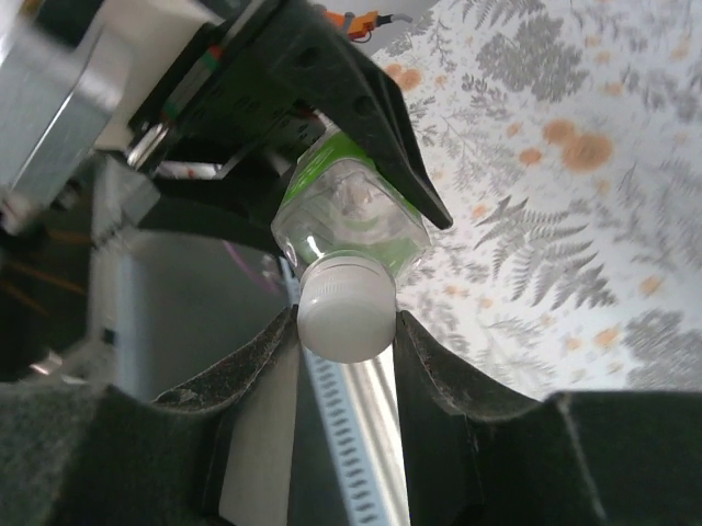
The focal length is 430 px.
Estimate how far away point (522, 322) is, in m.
0.418
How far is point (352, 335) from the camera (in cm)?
13.4
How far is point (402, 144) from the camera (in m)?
0.198
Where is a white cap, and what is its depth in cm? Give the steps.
Pixel: (347, 311)
Endpoints: (347, 256), (347, 362)
Span in the image = 362 − 256 = 106 px
True span ≈ 3.5 cm
Distance from the camera = focal length × true span / span in the image = 430 × 3.5 / 106 = 14.2 cm
